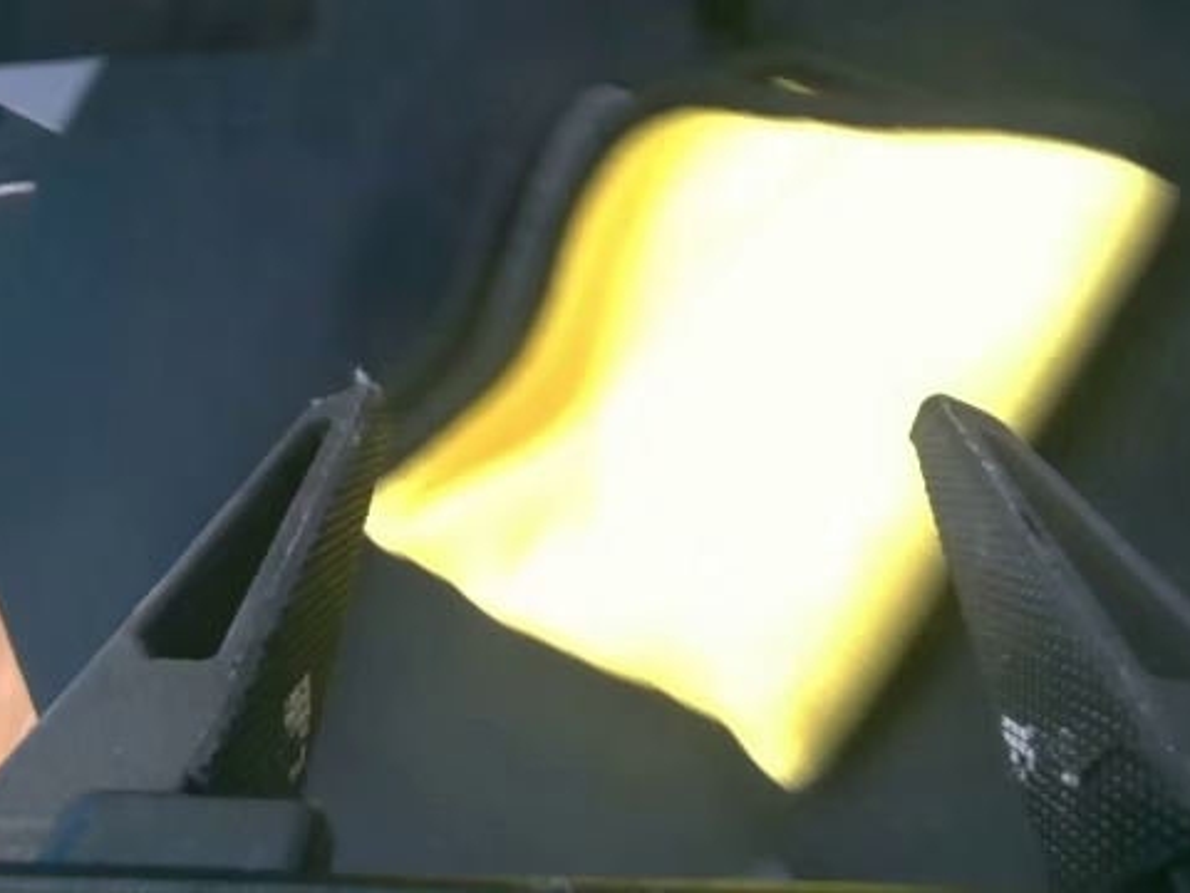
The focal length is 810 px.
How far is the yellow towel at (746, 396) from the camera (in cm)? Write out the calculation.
Actual span ≈ 15.3 cm
Edge pixels: (586, 658), (909, 132)
Span in pixels = √((909 − 586)² + (658 − 132)²) = 617 px
Distance from the camera = focal length × actual span ÷ span in pixels = 810 × 15.3 ÷ 617 = 20.1 cm
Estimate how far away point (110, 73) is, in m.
0.459
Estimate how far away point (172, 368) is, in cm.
37.2
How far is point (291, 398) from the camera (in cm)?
32.5
